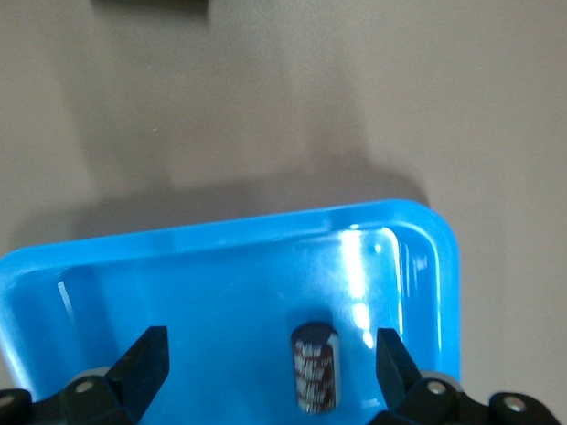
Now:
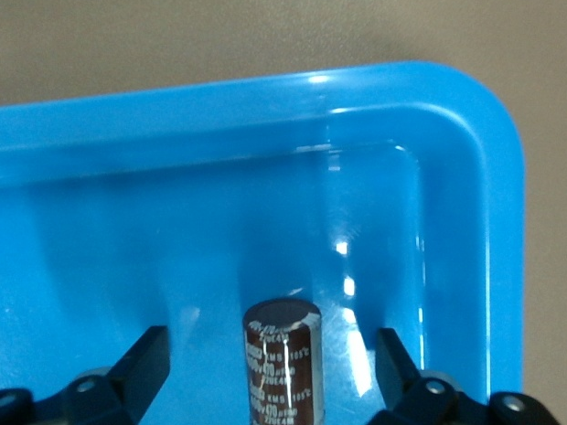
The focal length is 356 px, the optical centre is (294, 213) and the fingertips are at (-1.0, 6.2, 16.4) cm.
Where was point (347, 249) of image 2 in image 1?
[353, 290]
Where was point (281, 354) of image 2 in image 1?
[316, 361]
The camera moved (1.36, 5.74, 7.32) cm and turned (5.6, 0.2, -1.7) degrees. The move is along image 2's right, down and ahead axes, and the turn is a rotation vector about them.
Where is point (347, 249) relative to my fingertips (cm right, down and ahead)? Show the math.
In image 1: (353, 290)
Lens distortion: small
Without the rotation = (353, 290) rotated by (-5.6, -0.2, 1.7) degrees = (350, 329)
Shift in y = 329 - 249 = 80 px
Pixels from centre = 329 - 213 = 116 px
Depth = (focal length · move down - pixels from centre · move ahead) / shift = (356 · 5.74 - 116 · 7.32) / 80 = (2043.44 - 849.12) / 80 = 1194.32 / 80 = 14.9 cm
Right of the camera = (x - centre x) · depth / focal length = (347 - 294) · 14.9 / 356 = 2.2 cm
Down from the camera = (y - centre y) · depth / focal length = (249 - 213) · 14.9 / 356 = 1.5 cm
From the fingertips = (right, down, depth) - fingertips = (2.2, 1.5, 14.9) - (-1.0, 6.2, 16.4) = (3.2, -4.7, -1.5) cm
Is that point where the fingertips would close? no
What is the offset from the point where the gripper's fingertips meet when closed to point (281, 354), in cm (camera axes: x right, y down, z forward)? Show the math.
In image 1: (316, 361)
Lens distortion: small
Without the rotation = (316, 361) rotated by (-5.6, -0.2, 1.7) degrees = (311, 404)
Shift in y = 404 - 354 = 50 px
Pixels from centre = 404 - 213 = 191 px
Depth = (focal length · move down - pixels from centre · move ahead) / shift = (356 · 5.74 - 191 · 7.32) / 50 = (2043.44 - 1398.12) / 50 = 645.32 / 50 = 12.9 cm
Right of the camera = (x - centre x) · depth / focal length = (281 - 294) · 12.9 / 356 = -0.5 cm
Down from the camera = (y - centre y) · depth / focal length = (354 - 213) · 12.9 / 356 = 5.1 cm
From the fingertips = (right, down, depth) - fingertips = (-0.5, 5.1, 12.9) - (-1.0, 6.2, 16.4) = (0.5, -1.1, -3.5) cm
Is that point where the fingertips would close? maybe
